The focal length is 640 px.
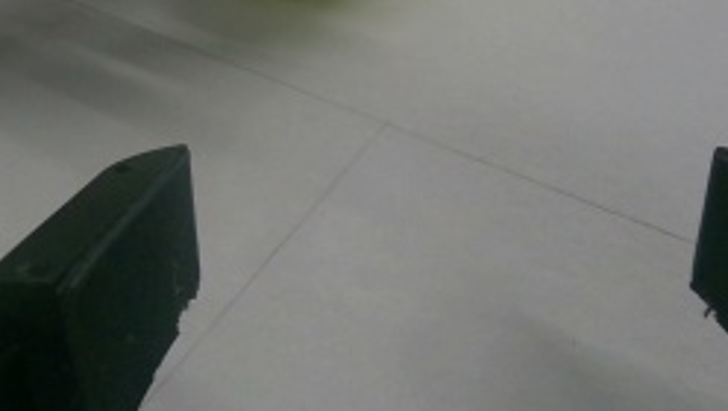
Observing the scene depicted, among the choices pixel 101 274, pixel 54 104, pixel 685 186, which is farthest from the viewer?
pixel 54 104

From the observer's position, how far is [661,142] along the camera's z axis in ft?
0.514

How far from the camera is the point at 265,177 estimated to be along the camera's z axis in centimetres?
17.1

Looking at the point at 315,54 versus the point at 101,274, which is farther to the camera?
the point at 315,54

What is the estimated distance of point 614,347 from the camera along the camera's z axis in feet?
0.421

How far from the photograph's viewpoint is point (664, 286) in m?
0.134

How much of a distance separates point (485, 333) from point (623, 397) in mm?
29

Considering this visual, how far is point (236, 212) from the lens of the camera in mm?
165

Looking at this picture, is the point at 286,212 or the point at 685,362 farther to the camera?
the point at 286,212

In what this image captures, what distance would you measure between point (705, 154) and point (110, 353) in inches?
5.51

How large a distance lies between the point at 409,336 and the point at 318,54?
10.0 cm

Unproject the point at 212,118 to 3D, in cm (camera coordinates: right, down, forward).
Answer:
(-4.4, -2.6, 18.8)

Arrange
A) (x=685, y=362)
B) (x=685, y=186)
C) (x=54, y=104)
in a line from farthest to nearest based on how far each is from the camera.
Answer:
(x=54, y=104)
(x=685, y=186)
(x=685, y=362)

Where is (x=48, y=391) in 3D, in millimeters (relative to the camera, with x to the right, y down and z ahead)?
(-32, 19, 68)

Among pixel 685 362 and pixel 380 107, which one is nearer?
pixel 685 362

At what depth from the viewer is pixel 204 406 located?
13.6cm

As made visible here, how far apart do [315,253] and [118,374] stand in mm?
80

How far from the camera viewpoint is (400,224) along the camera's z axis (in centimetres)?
15.5

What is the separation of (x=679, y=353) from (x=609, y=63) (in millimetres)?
86

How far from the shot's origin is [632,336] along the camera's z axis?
0.423 feet

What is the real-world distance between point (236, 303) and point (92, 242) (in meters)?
0.079

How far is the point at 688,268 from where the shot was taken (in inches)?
5.34

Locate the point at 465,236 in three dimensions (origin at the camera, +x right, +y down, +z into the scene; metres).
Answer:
(0.024, 0.007, 0.150)
